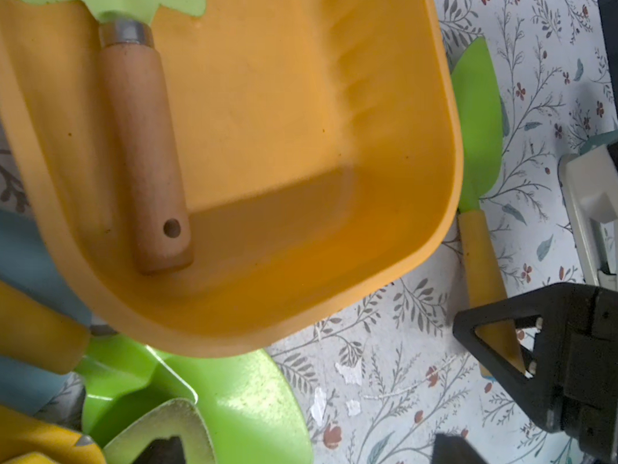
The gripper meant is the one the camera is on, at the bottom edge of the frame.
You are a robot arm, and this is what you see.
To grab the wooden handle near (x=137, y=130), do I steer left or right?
left

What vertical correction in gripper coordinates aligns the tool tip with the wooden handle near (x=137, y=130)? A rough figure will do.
0.06 meters up

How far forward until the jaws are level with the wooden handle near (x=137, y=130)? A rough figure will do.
~0.08 meters

